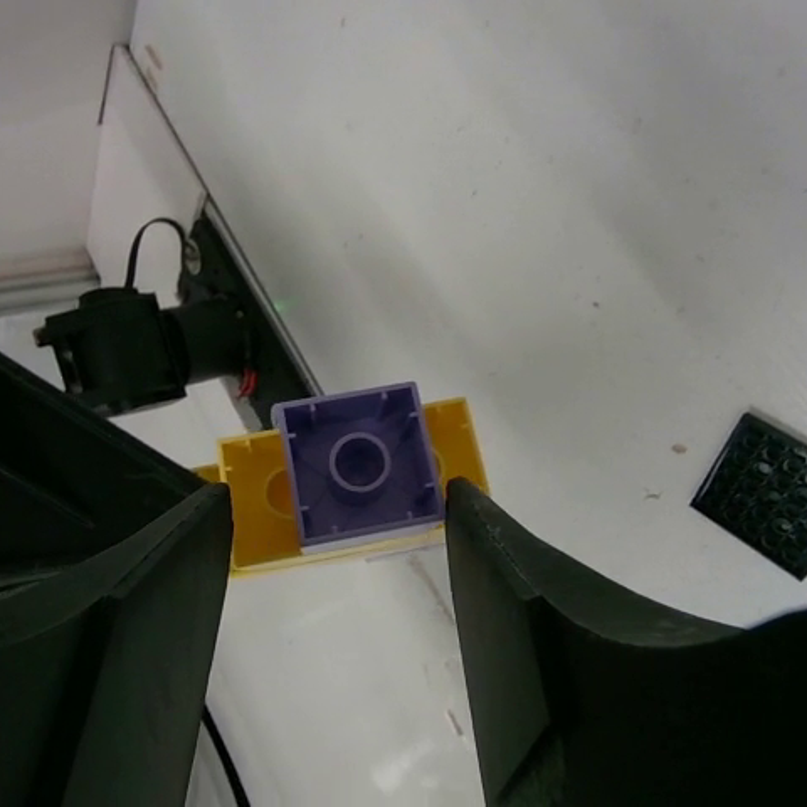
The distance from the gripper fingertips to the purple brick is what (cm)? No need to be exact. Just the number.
1

